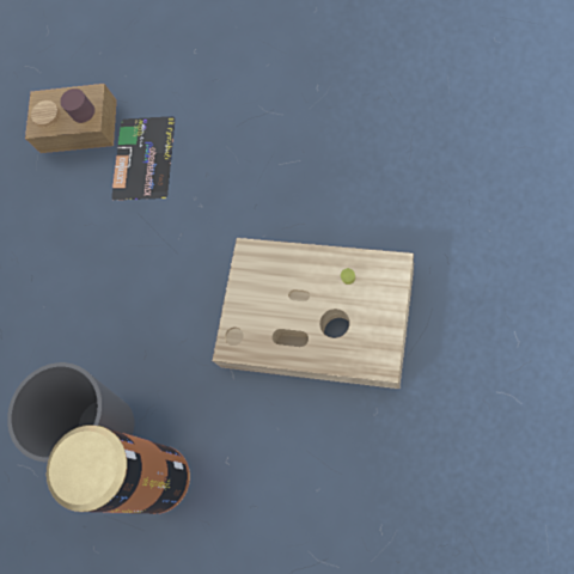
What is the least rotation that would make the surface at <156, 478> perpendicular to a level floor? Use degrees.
0
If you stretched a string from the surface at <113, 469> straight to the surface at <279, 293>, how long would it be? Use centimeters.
19.9
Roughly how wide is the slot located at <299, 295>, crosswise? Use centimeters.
1.0
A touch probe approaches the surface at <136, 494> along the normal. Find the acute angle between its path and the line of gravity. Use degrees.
90
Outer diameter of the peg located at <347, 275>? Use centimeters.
1.2
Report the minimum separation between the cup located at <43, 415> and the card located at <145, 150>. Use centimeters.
18.1
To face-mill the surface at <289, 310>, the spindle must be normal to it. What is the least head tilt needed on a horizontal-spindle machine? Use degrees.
90
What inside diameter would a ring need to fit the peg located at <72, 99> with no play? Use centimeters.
2.3
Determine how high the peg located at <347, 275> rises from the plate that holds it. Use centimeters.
0.7
